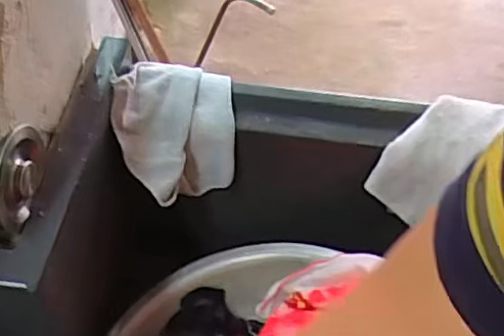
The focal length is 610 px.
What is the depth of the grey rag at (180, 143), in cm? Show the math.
Endpoints: (168, 63), (168, 206)
Real size ≈ 15.0 cm
Size in the image = 206 − 63 = 143 px
Distance from the camera = focal length × real size / size in the image = 610 × 15.0 / 143 = 64.0 cm
